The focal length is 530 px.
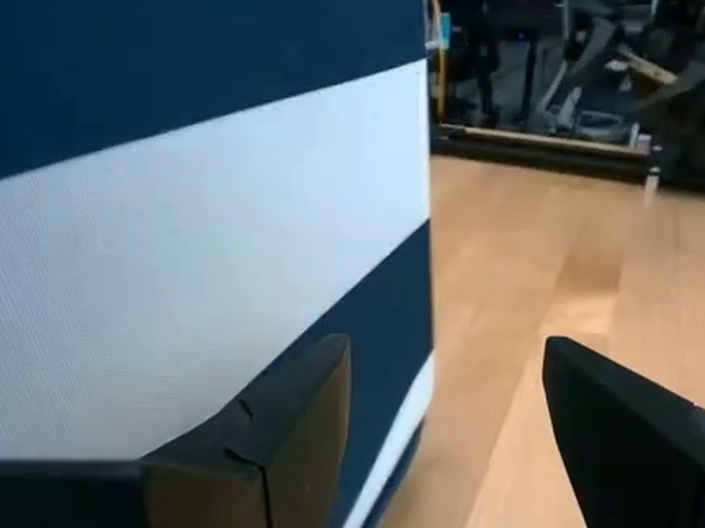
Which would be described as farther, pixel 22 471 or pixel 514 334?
pixel 514 334

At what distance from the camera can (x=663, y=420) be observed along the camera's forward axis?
6.7cm

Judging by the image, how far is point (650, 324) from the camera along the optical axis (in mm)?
368

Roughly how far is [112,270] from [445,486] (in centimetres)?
20.4

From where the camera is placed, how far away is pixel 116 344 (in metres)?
0.108

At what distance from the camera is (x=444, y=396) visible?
0.310 metres

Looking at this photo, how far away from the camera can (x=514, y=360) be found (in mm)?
338

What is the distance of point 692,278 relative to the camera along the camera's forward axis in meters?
0.426

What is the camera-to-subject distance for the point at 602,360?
8.9 cm

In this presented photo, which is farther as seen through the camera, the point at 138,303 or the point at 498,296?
the point at 498,296

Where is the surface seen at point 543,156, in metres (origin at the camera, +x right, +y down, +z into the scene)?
(0.258, -0.145, 0.695)

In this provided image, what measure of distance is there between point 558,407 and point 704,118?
53.9cm

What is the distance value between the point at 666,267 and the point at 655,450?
0.447 m

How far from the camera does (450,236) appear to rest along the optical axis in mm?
499

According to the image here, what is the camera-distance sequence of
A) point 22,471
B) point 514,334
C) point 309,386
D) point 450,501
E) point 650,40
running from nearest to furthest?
point 22,471
point 309,386
point 450,501
point 514,334
point 650,40

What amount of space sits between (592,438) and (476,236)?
0.429 meters

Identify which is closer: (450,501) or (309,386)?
(309,386)

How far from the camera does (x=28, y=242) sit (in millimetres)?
92

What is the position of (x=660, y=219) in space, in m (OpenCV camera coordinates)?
(0.325, -0.047, 0.533)

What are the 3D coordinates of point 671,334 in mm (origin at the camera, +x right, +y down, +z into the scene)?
(227, 50, 357)

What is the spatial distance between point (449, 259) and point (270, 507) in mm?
413

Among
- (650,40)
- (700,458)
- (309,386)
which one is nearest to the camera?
(700,458)

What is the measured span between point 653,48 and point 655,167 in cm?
15.0
